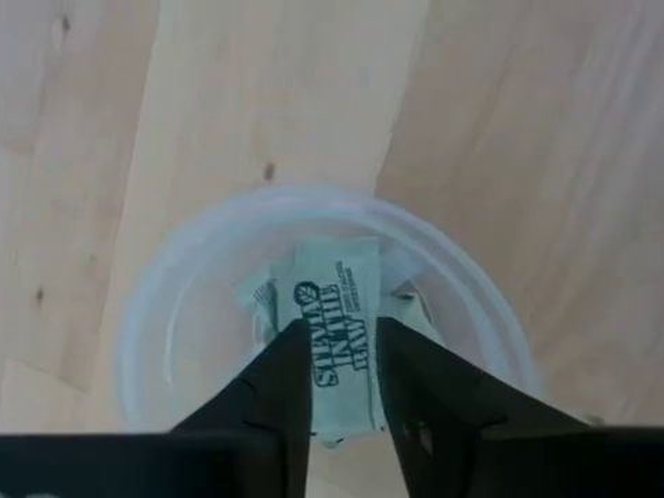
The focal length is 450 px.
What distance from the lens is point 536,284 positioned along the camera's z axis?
14.7 centimetres

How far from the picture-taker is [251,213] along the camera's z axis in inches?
6.35

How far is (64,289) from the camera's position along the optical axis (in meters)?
0.18

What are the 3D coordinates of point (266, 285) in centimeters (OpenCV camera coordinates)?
(-2.1, 1.2, 14.0)

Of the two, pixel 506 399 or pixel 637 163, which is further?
pixel 637 163

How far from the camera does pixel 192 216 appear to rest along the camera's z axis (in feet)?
0.55

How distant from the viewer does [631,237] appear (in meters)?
0.14

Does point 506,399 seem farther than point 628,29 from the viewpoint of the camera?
No

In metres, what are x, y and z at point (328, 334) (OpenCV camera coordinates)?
(-0.001, 0.025, 0.133)

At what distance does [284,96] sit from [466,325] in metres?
0.10

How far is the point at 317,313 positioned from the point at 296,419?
0.07m

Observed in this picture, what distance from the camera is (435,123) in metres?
0.15

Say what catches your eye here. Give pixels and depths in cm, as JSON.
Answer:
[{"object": "green-and-white Stevia sachet", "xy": [339, 296], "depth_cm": 13.7}]

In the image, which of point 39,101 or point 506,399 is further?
point 39,101

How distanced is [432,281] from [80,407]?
16.1 centimetres

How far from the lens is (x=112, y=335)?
0.592 ft

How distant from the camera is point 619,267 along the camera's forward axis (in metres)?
0.14

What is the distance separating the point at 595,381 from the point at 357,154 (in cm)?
10.5
